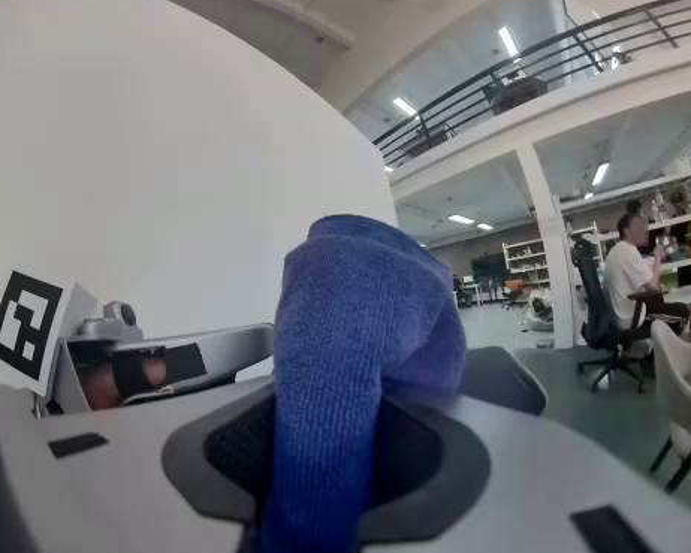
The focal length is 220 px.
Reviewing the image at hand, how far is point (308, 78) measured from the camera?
4349mm

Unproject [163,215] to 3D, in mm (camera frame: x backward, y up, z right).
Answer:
(-555, 183, -556)

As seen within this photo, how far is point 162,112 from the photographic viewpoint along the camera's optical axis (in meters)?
0.55

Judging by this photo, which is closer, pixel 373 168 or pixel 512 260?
pixel 373 168

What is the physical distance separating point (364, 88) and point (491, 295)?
6713 millimetres

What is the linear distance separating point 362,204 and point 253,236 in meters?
0.71

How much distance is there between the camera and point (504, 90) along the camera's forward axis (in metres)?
2.28

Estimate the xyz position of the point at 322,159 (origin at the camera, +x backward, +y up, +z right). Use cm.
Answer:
(-109.0, 61.6, -11.5)

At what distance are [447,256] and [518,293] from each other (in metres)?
2.78

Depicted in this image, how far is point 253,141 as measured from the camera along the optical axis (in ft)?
2.67

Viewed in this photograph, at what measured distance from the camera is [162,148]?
55.5 centimetres

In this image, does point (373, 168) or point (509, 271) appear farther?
point (509, 271)

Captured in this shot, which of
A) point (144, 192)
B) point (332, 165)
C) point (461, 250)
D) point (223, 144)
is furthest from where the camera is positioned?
point (461, 250)

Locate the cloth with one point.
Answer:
(358, 362)

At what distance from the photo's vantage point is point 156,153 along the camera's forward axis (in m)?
0.54

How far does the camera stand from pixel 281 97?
963 mm

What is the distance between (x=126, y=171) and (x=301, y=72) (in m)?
5.87

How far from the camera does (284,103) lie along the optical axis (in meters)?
0.97
